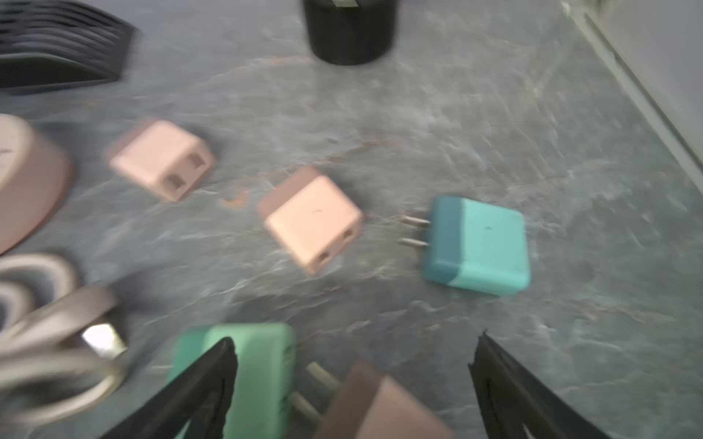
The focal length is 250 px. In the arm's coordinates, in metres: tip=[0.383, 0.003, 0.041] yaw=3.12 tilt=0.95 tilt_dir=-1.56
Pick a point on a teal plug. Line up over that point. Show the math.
Teal plug: pixel (479, 247)
Where the gripper would land: (355, 355)
Error right in the image ≈ 0.065 m
Error up in the image ≈ 0.046 m
Image right, in the arm's axes = (cos(yaw), sin(yaw)) = (cos(3.12), sin(3.12)) = (-1.000, 0.022)
Image up, in the arm's axes = (-sin(yaw), cos(yaw)) = (-0.022, -1.000)
Move = error right × image right + error up × image up = 0.065 × (-1.000, 0.022) + 0.046 × (-0.022, -1.000) = (-0.066, -0.045) m
New position = tip + move = (0.383, 0.003) + (-0.066, -0.045) = (0.317, -0.042) m
Distance to move = √((-0.066)² + (-0.045)²) = 0.080 m
Lined up before moving (within 0.02 m)? 0.080 ≥ 0.02, so no
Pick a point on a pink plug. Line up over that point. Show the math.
Pink plug: pixel (313, 220)
Where the gripper would land: (355, 355)
Error right in the image ≈ -0.021 m
Error up in the image ≈ 0.061 m
Image right, in the arm's axes = (cos(yaw), sin(yaw)) = (cos(3.12), sin(3.12)) = (-1.000, 0.022)
Image up, in the arm's axes = (-sin(yaw), cos(yaw)) = (-0.022, -1.000)
Move = error right × image right + error up × image up = -0.021 × (-1.000, 0.022) + 0.061 × (-0.022, -1.000) = (0.020, -0.061) m
New position = tip + move = (0.383, 0.003) + (0.020, -0.061) = (0.403, -0.058) m
Distance to move = √(0.020² + (-0.061)²) = 0.064 m
Lined up before moving (within 0.02 m)? 0.064 ≥ 0.02, so no
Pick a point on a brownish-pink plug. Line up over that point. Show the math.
Brownish-pink plug: pixel (380, 406)
Where the gripper would land: (355, 355)
Error right in the image ≈ 0.011 m
Error up in the image ≈ -0.016 m
Image right, in the arm's axes = (cos(yaw), sin(yaw)) = (cos(3.12), sin(3.12)) = (-1.000, 0.022)
Image up, in the arm's axes = (-sin(yaw), cos(yaw)) = (-0.022, -1.000)
Move = error right × image right + error up × image up = 0.011 × (-1.000, 0.022) + (-0.016) × (-0.022, -1.000) = (-0.011, 0.016) m
New position = tip + move = (0.383, 0.003) + (-0.011, 0.016) = (0.372, 0.019) m
Distance to move = √((-0.011)² + 0.016²) = 0.019 m
Lined up before moving (within 0.02 m)? 0.019 < 0.02, so yes
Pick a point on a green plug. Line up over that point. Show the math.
Green plug: pixel (259, 376)
Where the gripper would land: (355, 355)
Error right in the image ≈ -0.040 m
Error up in the image ≈ -0.008 m
Image right, in the arm's axes = (cos(yaw), sin(yaw)) = (cos(3.12), sin(3.12)) = (-1.000, 0.022)
Image up, in the arm's axes = (-sin(yaw), cos(yaw)) = (-0.022, -1.000)
Move = error right × image right + error up × image up = -0.040 × (-1.000, 0.022) + (-0.008) × (-0.022, -1.000) = (0.040, 0.007) m
New position = tip + move = (0.383, 0.003) + (0.040, 0.007) = (0.423, 0.010) m
Distance to move = √(0.040² + 0.007²) = 0.041 m
Lined up before moving (within 0.02 m)? 0.041 ≥ 0.02, so no
